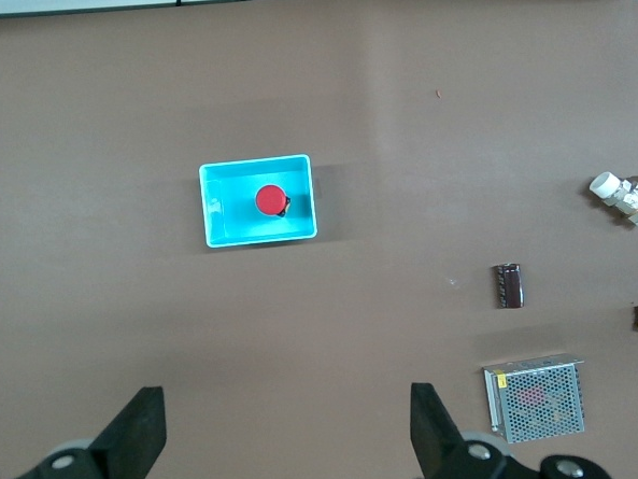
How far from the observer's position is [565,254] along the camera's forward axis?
24.03 inches

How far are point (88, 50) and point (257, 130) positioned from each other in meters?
0.277

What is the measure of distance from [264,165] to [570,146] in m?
0.446

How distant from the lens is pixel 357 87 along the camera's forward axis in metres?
0.606

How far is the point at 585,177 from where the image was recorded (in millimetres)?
608

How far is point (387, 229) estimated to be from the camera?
2.001 feet

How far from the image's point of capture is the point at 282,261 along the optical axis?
611 millimetres

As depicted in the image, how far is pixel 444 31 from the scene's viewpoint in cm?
60.5

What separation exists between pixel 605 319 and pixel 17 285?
0.870 m

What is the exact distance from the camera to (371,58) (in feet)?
1.986

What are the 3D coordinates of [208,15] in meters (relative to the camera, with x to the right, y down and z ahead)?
(-0.163, -0.328, 0.605)

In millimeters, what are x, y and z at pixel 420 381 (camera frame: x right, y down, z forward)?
(148, 209, 613)

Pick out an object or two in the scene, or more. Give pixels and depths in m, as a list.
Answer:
- red button (271,199): 0.524 m
- cyan box (217,205): 0.594 m

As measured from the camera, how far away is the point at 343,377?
2.011 feet

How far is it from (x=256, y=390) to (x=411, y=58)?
536 mm
